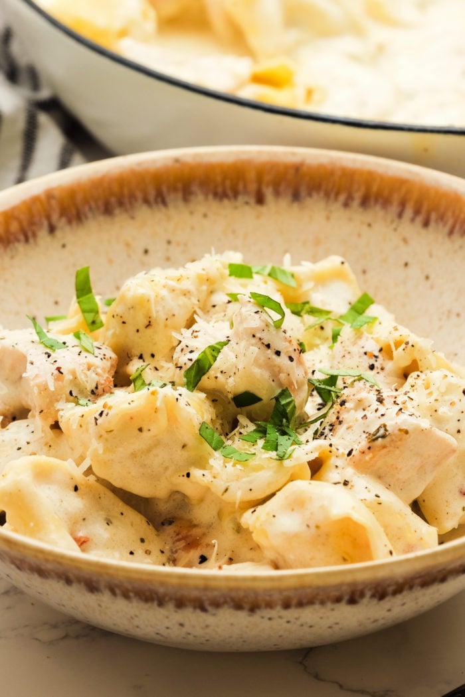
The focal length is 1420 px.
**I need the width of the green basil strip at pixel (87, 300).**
0.005 meters.

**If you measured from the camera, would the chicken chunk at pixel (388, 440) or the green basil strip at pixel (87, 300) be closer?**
The chicken chunk.

